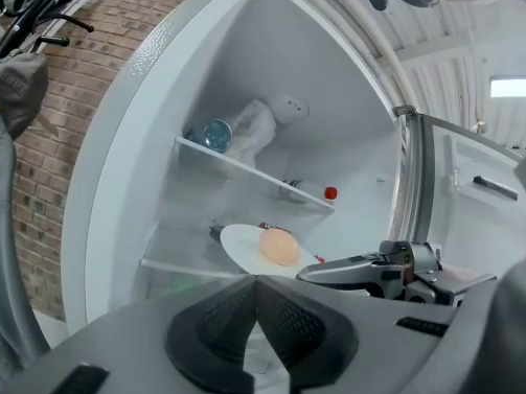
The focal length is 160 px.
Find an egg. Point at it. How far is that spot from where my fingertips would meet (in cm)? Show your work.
Where the fingertips would meet: pixel (267, 270), depth ≈ 11.0 cm
Egg: pixel (279, 246), depth ≈ 18.4 cm
Forward = object depth - fingertip depth = 18.4 - 11.0 = 7.4 cm
Right of the fingertips ≈ 1.9 cm
Down from the fingertips ≈ 0.4 cm
Total distance = √(forward² + right² + down²) = √(7.4² + 1.9² + 0.4²) = 7.7 cm
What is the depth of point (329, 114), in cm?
35.0
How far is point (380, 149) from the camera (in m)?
0.334
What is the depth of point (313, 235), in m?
0.446
